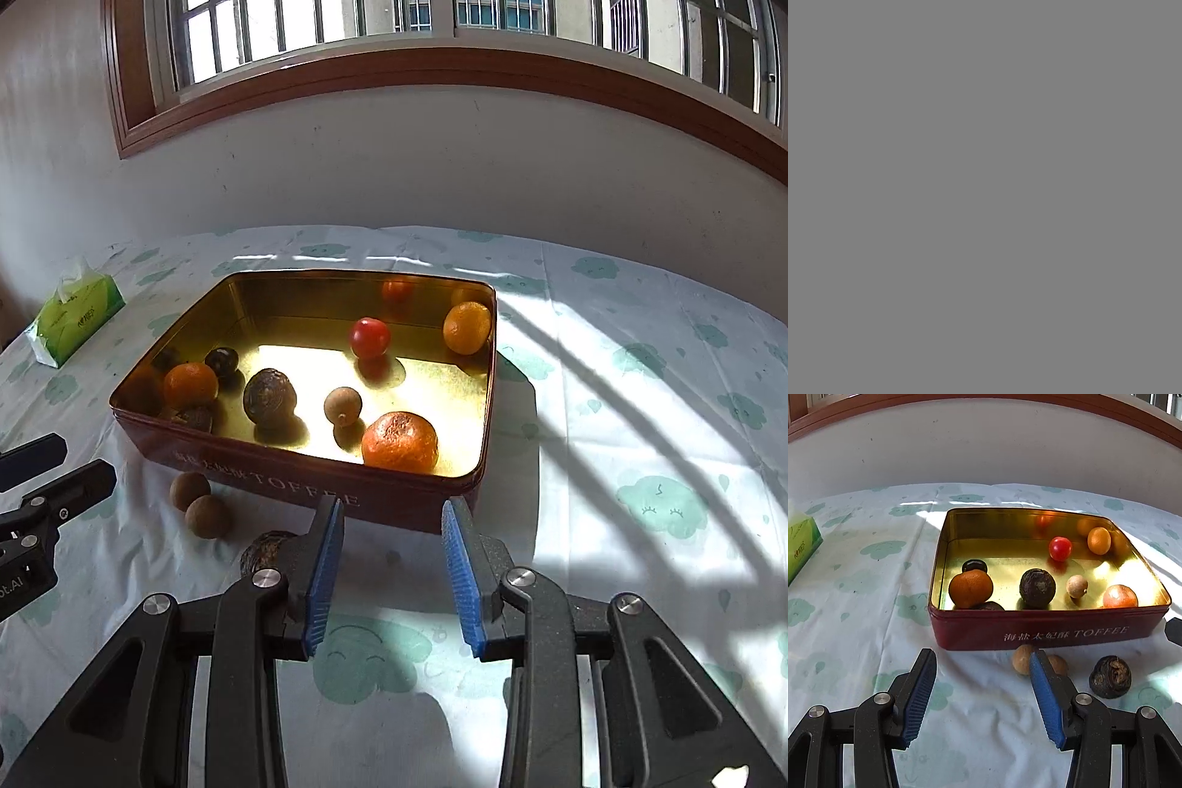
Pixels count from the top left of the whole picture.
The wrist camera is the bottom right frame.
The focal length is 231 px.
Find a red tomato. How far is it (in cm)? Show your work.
Position in the image: (1060, 548)
Endpoints: (1060, 536), (1060, 562)
Apparent span = 562 − 536 = 26 px
Physical span ≈ 3.3 cm
Distance from the camera = focal length × physical span / apparent span = 231 × 3.3 / 26 = 29.3 cm
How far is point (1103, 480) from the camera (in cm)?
56.7
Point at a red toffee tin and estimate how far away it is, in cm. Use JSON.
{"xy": [1049, 630], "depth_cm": 17.9}
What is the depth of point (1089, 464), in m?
0.54
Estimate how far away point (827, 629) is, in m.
0.20
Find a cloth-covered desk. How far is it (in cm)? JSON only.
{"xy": [830, 641], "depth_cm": 19.4}
